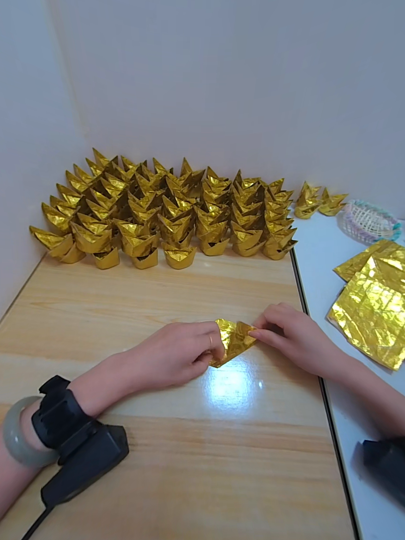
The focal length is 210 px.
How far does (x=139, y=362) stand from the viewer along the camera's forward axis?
0.23 m

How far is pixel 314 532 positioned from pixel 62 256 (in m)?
0.47

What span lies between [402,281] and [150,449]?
0.47 meters

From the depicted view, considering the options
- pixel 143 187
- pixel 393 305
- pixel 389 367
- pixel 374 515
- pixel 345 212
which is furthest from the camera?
pixel 345 212

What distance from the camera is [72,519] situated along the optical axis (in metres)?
0.19

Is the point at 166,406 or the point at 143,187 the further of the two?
the point at 143,187

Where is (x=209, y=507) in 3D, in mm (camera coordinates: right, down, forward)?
(7, 236, 201)

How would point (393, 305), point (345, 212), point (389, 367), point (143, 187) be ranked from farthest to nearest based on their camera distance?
point (345, 212) > point (143, 187) > point (393, 305) > point (389, 367)

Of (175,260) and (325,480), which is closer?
(325,480)

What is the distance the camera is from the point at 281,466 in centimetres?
22.8

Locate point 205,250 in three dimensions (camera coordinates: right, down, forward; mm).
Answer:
(7, -39, 399)

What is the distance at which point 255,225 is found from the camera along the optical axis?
411 mm

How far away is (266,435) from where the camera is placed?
0.24 metres

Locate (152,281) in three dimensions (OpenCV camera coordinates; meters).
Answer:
(-0.087, 0.019, 0.360)

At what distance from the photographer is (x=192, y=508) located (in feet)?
0.66

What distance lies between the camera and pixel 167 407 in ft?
0.83

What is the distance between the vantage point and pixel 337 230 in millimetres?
484

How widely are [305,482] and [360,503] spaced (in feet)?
0.18

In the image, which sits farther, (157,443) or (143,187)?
(143,187)

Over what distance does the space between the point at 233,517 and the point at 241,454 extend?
4.8 centimetres

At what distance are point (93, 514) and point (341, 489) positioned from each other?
0.26m

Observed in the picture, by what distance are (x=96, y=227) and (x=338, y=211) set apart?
540 mm

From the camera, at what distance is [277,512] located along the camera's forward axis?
8.10 inches
